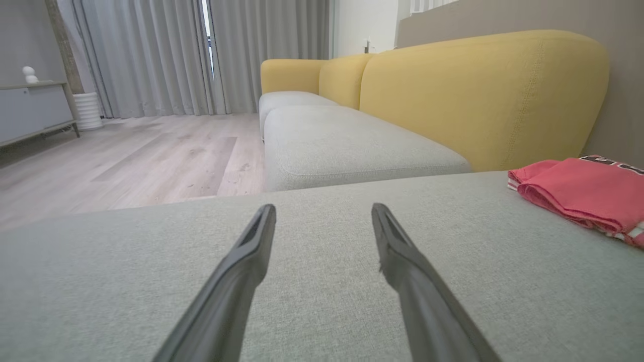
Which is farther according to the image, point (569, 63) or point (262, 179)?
point (262, 179)

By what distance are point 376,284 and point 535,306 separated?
0.421 ft

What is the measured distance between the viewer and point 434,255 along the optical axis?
241 millimetres

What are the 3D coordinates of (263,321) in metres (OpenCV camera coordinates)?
(-0.043, 0.096, 0.180)

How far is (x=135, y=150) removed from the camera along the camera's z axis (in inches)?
72.18

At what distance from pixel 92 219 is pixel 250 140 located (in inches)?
73.33

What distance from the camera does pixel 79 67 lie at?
8.539 ft

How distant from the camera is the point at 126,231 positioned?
0.291 meters

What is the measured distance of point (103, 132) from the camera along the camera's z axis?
236.3 centimetres

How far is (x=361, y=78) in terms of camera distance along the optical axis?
1.577m

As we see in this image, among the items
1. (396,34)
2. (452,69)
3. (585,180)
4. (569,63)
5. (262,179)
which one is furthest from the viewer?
(396,34)

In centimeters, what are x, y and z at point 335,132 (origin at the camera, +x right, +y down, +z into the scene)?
(4.5, -18.9, 79.1)

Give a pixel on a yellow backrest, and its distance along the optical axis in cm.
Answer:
(483, 95), 67.8 cm

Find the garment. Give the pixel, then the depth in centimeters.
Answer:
(578, 193), 31.5 centimeters

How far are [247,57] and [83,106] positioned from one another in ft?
6.153

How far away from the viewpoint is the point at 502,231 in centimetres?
27.9

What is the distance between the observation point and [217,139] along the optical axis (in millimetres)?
2140

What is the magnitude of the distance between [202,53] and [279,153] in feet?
10.379

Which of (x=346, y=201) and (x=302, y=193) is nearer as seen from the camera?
(x=346, y=201)
